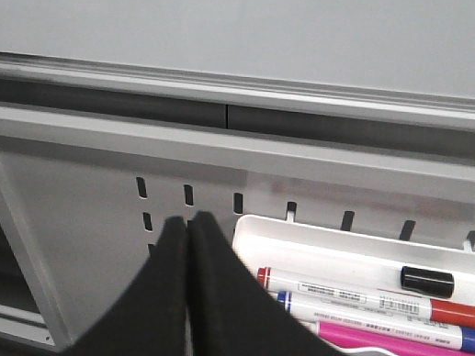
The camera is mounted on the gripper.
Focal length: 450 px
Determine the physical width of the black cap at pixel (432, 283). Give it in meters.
approx. 0.018 m
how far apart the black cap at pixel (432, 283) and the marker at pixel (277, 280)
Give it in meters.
approx. 0.110 m
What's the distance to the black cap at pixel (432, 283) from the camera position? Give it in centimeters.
approx. 32.5 cm
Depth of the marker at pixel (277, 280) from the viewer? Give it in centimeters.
approx. 33.3 cm
